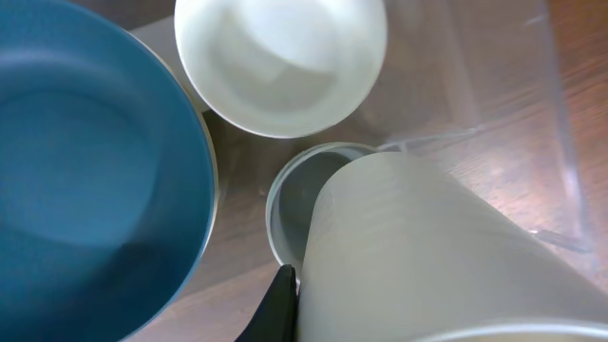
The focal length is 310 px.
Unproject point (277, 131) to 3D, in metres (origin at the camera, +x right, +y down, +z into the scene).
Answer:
(-0.016, -0.024, 0.184)

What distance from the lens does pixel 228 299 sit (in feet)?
0.855

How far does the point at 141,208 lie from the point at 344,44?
0.182 meters

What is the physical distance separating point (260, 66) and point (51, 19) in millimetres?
118

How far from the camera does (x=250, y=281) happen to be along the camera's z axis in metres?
0.261

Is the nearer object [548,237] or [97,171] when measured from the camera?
[97,171]

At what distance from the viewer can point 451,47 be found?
25.7 cm

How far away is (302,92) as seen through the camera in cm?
22.1

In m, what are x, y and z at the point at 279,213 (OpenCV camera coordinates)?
(-0.020, 0.033, 0.247)

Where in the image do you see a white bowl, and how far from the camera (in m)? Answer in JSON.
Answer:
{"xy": [280, 62], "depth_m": 0.220}

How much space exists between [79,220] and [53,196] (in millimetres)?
23

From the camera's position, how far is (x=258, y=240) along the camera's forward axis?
257 mm

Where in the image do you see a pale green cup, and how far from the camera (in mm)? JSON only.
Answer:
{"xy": [289, 194], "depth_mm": 249}

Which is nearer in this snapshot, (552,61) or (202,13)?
(202,13)

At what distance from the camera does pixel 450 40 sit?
256mm

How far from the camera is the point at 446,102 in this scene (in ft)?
0.863

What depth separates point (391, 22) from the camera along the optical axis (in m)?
0.247

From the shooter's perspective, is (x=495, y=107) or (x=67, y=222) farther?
(x=495, y=107)

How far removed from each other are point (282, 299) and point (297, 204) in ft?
0.588

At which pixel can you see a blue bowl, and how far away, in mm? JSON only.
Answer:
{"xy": [85, 180], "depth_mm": 210}
